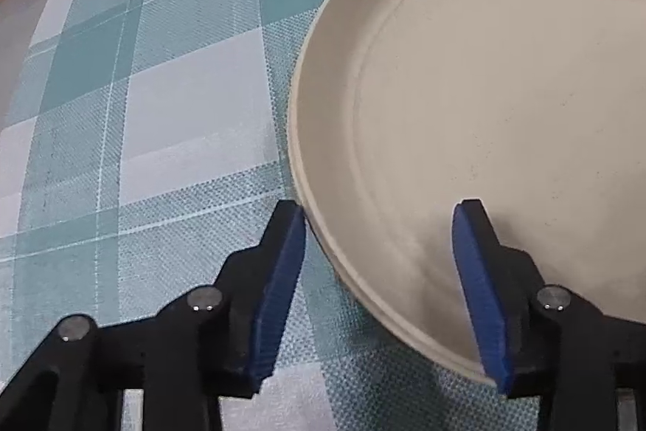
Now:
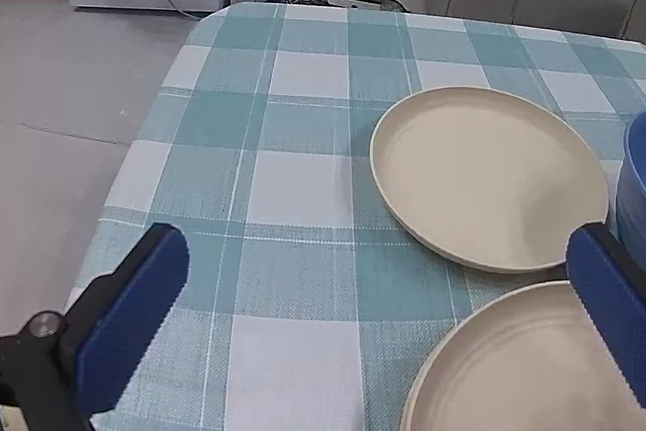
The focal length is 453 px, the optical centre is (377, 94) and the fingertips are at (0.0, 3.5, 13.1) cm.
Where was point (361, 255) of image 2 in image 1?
out of view
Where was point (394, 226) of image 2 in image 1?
out of view
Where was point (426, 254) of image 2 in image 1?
out of view
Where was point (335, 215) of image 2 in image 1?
out of view
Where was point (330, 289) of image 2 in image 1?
[228, 9]
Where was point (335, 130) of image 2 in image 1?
out of view
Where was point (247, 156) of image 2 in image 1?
out of view
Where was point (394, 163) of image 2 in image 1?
out of view
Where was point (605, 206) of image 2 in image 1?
out of view
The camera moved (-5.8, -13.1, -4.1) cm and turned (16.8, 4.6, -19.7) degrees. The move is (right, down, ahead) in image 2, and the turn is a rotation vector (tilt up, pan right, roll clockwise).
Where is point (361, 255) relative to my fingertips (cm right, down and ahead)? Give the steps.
Match in image 1: out of view, so can't triangulate
Estimated depth: about 29.4 cm
Right of the camera: about -1.1 cm
Down from the camera: about 10.9 cm
From the fingertips = (right, down, depth) - fingertips = (-1.1, 10.9, 29.4) - (0.0, 3.5, 13.1) = (-1.1, 7.4, 16.3) cm
Would the fingertips close on that exact spot? no
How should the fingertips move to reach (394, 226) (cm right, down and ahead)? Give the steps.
Match in image 1: out of view, so can't triangulate
Estimated depth: about 31.8 cm
Right of the camera: about 1.2 cm
Down from the camera: about 9.5 cm
From the fingertips = (right, down, depth) - fingertips = (1.2, 9.5, 31.8) - (0.0, 3.5, 13.1) = (1.2, 6.0, 18.7) cm
Would the fingertips close on that exact spot? no
